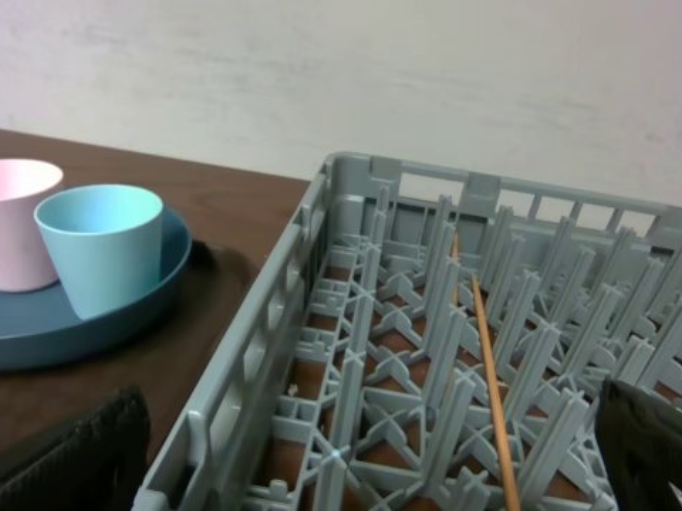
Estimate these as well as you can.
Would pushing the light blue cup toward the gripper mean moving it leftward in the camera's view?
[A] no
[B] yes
A
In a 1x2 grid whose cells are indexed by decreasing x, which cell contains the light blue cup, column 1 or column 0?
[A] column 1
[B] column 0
A
